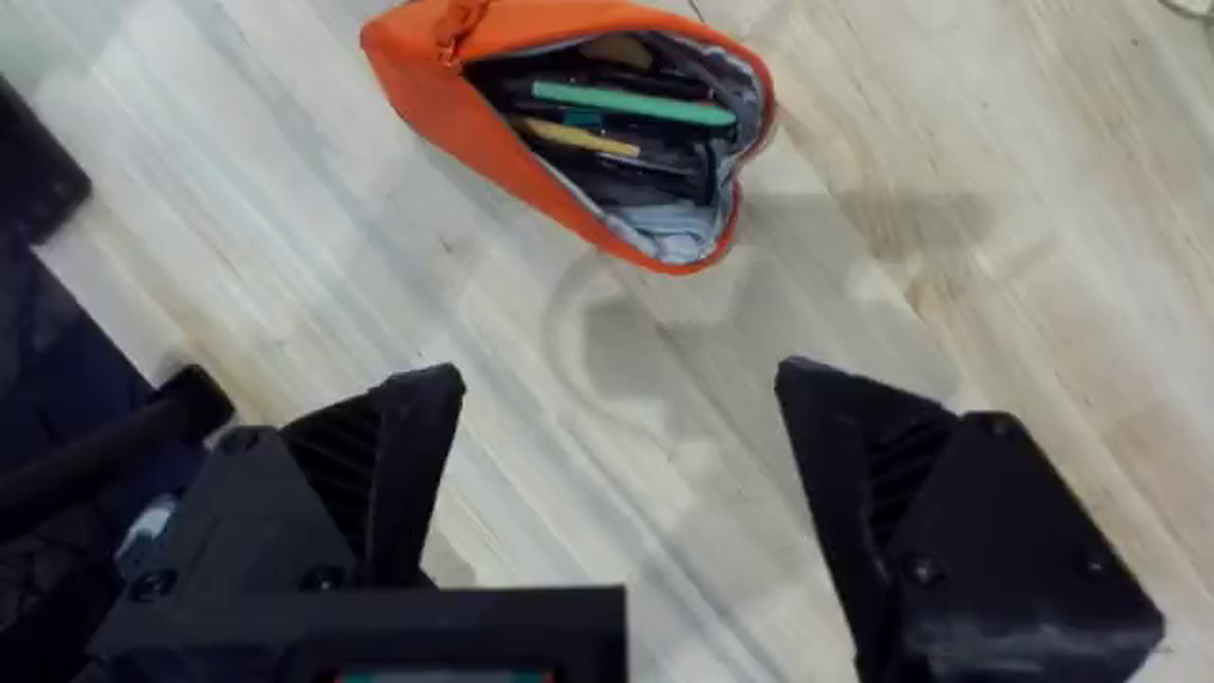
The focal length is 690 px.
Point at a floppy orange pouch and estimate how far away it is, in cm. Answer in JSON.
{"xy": [469, 55], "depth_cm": 33.3}
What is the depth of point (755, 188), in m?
0.422
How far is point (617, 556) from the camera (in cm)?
48.6
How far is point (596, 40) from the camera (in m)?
0.376
